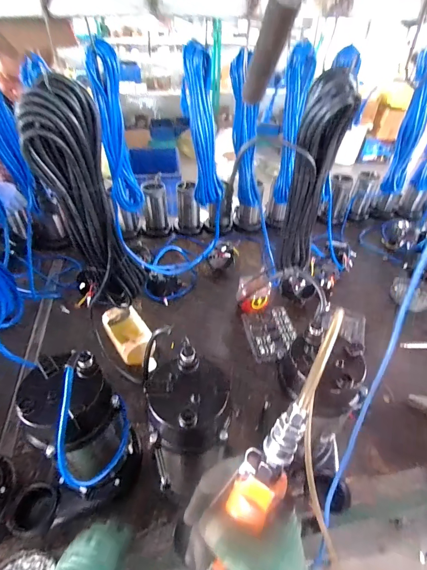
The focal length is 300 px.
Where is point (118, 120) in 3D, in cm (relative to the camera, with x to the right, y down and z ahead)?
(-20.8, -36.0, 66.7)

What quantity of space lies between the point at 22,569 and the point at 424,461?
0.80 m

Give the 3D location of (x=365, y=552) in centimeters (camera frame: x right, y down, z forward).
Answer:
(57.0, 100.2, 114.1)

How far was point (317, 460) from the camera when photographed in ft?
1.95

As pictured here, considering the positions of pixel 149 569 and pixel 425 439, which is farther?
pixel 425 439

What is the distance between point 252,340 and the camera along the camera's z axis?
884 mm

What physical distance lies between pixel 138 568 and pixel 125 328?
1.751 feet

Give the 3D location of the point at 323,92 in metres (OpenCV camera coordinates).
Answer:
(0.136, -0.239, 0.379)

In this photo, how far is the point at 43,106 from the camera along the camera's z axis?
0.32m

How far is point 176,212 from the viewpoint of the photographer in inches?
48.01

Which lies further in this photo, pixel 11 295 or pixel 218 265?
pixel 218 265

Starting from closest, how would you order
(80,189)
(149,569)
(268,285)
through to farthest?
(80,189) < (149,569) < (268,285)

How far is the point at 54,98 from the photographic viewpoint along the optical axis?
322 mm

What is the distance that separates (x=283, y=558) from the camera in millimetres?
254

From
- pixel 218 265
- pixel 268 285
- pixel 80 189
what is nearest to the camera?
pixel 80 189

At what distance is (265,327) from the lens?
0.92 meters

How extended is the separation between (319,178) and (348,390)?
317 mm

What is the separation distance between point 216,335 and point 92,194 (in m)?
0.59

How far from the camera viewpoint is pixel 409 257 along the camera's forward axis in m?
1.11

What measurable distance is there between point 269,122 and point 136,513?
3.349 ft

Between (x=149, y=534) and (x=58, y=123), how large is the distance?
0.68 metres

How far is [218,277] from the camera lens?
1109 mm

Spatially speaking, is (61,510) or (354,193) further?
(354,193)
